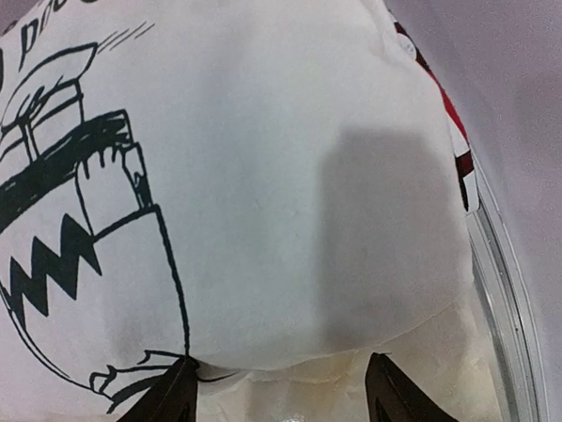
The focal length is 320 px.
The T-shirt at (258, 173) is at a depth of 88 mm.
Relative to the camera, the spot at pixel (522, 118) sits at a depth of 145 mm.
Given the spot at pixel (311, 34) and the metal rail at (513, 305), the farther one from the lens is the metal rail at (513, 305).
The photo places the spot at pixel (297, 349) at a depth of 100 mm.
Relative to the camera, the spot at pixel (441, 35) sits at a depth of 178 mm.
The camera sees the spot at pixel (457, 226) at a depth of 99 mm.
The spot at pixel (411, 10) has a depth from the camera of 191 mm.
